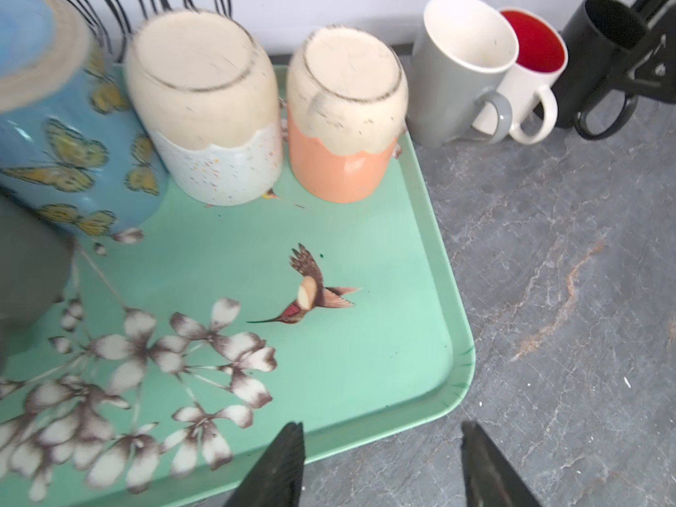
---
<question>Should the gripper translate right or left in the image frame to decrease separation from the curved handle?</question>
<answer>Right</answer>
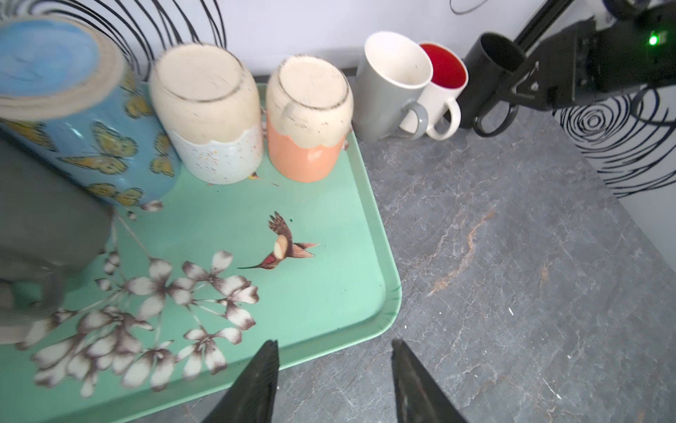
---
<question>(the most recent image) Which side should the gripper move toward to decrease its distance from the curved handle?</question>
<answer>Right</answer>
